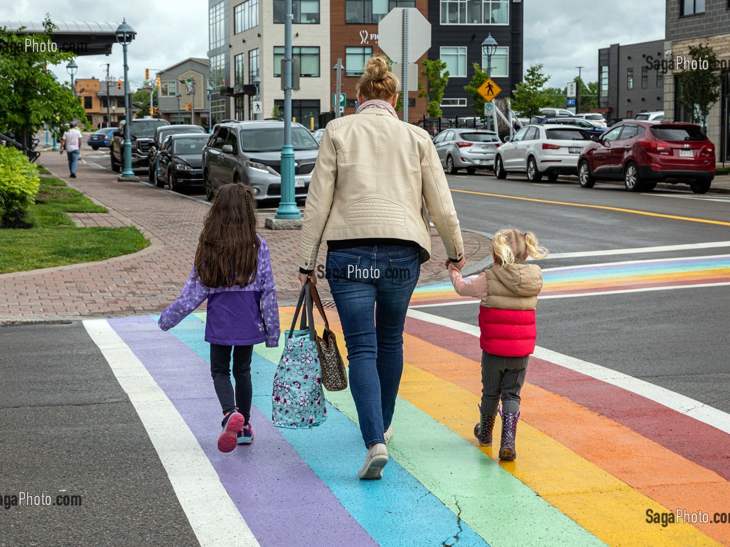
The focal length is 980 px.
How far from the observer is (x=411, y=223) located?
4.54 m

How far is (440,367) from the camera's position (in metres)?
6.96

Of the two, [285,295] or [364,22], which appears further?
[364,22]

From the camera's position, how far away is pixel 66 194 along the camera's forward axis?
75.5 feet

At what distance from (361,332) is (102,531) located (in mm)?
1421

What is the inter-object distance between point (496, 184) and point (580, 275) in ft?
50.7

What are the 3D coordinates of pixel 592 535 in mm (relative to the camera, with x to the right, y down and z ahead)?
(910, 1047, 3896)

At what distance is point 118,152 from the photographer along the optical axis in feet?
117

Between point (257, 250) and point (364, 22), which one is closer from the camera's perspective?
point (257, 250)

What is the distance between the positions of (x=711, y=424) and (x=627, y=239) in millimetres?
9254

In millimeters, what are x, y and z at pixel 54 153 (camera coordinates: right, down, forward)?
(-19071, -7362, 59966)

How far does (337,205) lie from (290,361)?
822 millimetres

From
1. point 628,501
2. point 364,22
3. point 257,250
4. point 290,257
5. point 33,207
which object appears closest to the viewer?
point 628,501

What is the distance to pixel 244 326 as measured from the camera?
502cm

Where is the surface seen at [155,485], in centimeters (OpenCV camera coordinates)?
(-97, 98, 451)

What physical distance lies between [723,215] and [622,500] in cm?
1399

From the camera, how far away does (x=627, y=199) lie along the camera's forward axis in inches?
824

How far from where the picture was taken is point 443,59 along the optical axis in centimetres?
7326

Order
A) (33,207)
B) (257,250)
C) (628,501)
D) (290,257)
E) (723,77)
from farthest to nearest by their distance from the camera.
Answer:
1. (723,77)
2. (33,207)
3. (290,257)
4. (257,250)
5. (628,501)

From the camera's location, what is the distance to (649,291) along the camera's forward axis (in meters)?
10.0

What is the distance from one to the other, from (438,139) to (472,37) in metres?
41.0

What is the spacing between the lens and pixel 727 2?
1311 inches

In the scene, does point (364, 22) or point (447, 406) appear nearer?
point (447, 406)
